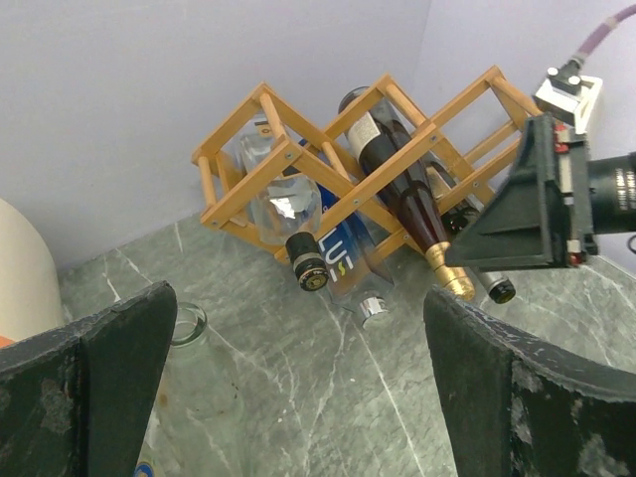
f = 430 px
Which one is less deep in the scene, the spot at pixel (404, 110) or the spot at pixel (65, 378)? Format: JSON
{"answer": "spot at pixel (65, 378)"}
Tell me how far into the scene the spot at pixel (297, 402) sits, measured from the camera. In m, please. Format: JSON
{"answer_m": 0.466}
is the spot at pixel (315, 182) more distant from the lens than the spot at pixel (178, 97)
Format: JSON
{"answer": false}
Tell me how far into the scene the spot at pixel (573, 77) sits, measured from the camera. In m, please. Format: JSON
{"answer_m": 0.328}
How far is the spot at pixel (613, 365) from where the picture was taken in m? Format: JSON
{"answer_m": 0.523}
